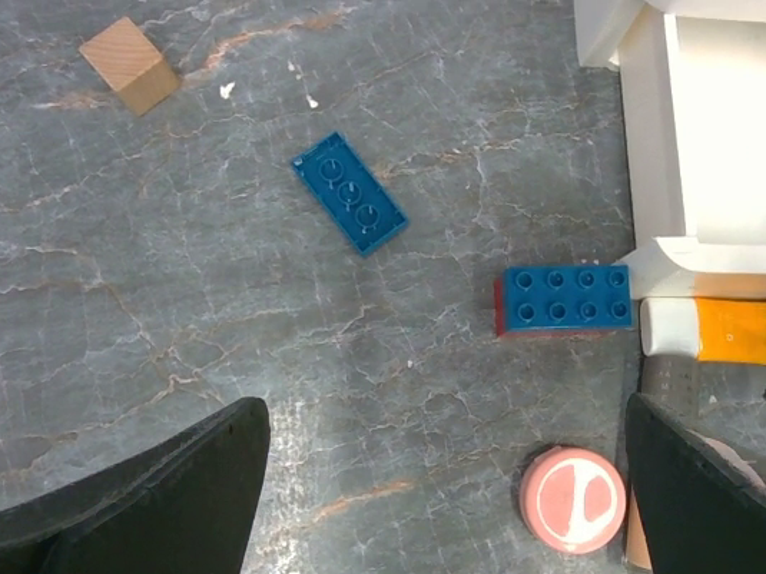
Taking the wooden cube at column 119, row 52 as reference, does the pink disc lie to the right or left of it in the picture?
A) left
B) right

B

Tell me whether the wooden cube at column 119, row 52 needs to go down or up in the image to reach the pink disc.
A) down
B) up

A

